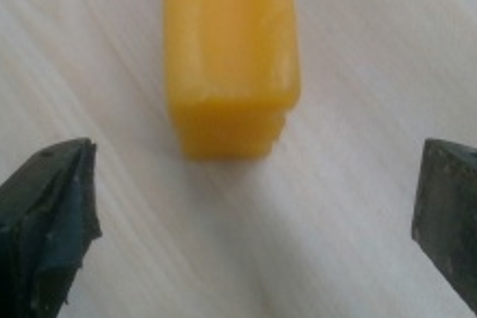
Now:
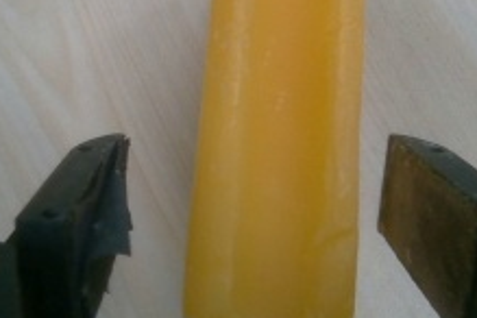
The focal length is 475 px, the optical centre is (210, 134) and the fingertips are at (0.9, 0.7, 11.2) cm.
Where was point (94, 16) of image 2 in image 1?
out of view
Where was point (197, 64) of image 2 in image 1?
out of view
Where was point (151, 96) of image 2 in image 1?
[130, 10]
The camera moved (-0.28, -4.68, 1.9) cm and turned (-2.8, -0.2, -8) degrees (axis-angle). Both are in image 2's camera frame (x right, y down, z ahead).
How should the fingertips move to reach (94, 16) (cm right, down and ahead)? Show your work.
Match in image 1: out of view, so can't triangulate
Estimated depth: about 16.2 cm
Right of the camera = (x - centre x) * depth / focal length = (94 - 210) * 16.2 / 475 = -4.0 cm
Down from the camera = (y - centre y) * depth / focal length = (16 - 134) * 16.2 / 475 = -4.0 cm
From the fingertips = (right, down, depth) - fingertips = (-4.0, -4.0, 16.2) - (0.9, 0.7, 11.2) = (-4.9, -4.7, 5.0) cm
Between the fingers? no
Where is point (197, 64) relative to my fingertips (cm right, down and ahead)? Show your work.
Match in image 1: out of view, so can't triangulate
Estimated depth: about 16.0 cm
Right of the camera = (x - centre x) * depth / focal length = (197 - 210) * 16.0 / 475 = -0.4 cm
Down from the camera = (y - centre y) * depth / focal length = (64 - 134) * 16.0 / 475 = -2.4 cm
From the fingertips = (right, down, depth) - fingertips = (-0.4, -2.4, 16.0) - (0.9, 0.7, 11.2) = (-1.3, -3.1, 4.8) cm
Between the fingers? no
